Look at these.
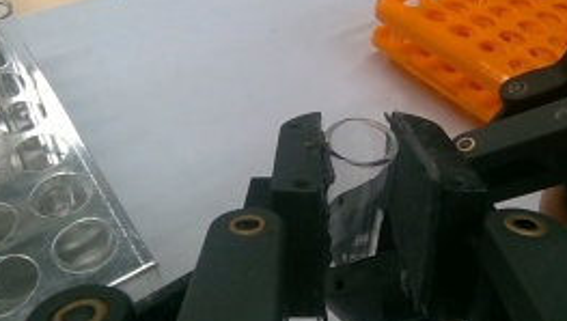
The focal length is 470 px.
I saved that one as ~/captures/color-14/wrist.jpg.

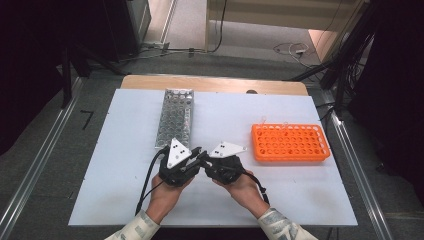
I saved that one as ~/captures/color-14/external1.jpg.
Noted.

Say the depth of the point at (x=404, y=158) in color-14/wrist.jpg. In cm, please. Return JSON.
{"answer_cm": 9.3}
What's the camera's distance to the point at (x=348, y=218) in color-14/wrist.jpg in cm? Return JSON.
{"answer_cm": 10.1}
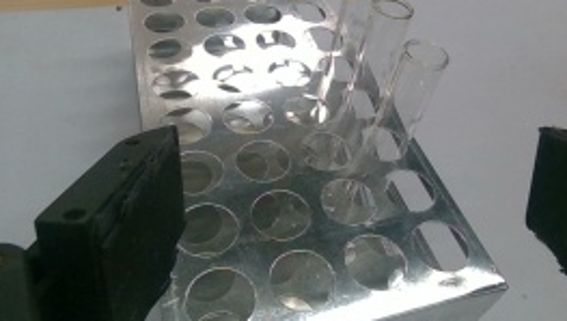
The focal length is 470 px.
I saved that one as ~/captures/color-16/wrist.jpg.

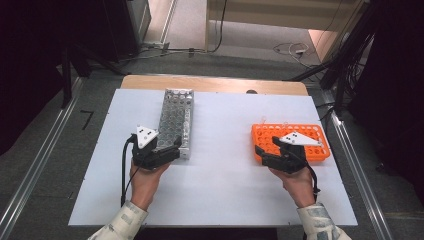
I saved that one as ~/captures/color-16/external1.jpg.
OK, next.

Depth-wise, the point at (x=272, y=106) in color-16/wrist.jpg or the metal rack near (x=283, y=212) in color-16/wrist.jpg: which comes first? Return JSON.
{"answer": "metal rack near (x=283, y=212) in color-16/wrist.jpg"}
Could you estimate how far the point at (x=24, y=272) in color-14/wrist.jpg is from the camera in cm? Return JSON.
{"answer_cm": 14.0}
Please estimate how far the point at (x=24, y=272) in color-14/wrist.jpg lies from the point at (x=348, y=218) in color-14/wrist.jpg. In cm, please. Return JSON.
{"answer_cm": 9.9}
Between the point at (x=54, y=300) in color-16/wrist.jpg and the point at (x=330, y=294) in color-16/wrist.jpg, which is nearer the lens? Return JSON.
{"answer": "point at (x=54, y=300) in color-16/wrist.jpg"}
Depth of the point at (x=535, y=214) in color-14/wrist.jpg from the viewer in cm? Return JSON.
{"answer_cm": 7.4}
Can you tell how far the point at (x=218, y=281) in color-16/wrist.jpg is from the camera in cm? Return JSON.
{"answer_cm": 13.5}
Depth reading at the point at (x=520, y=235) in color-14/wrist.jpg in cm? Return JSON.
{"answer_cm": 6.9}
